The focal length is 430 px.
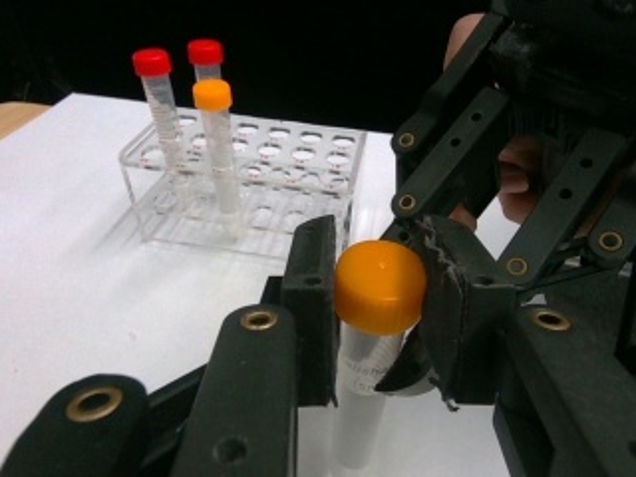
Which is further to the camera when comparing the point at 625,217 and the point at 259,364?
the point at 625,217

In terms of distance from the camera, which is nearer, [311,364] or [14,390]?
[311,364]

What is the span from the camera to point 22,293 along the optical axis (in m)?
0.29

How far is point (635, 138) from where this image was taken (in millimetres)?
108

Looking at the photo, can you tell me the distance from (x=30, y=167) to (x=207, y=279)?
0.734ft

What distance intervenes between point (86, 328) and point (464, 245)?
253 millimetres

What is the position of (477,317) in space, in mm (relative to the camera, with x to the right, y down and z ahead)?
(27, 13, 72)

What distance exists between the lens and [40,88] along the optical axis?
127.7 cm

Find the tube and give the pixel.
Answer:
[360,396]

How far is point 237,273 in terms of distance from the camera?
0.30 meters

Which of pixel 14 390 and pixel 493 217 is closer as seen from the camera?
pixel 14 390

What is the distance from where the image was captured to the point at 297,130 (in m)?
0.32

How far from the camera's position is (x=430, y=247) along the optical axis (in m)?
0.09

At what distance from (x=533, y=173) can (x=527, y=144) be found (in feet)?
0.05

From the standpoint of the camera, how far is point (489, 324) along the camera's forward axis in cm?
7.2

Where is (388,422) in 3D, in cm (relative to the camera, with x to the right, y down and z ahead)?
(3.7, 9.7, 22.5)

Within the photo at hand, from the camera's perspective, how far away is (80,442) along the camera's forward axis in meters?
0.05

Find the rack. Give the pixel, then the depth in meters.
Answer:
[285,173], 0.284 meters

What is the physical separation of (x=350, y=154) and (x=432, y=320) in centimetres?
22.6
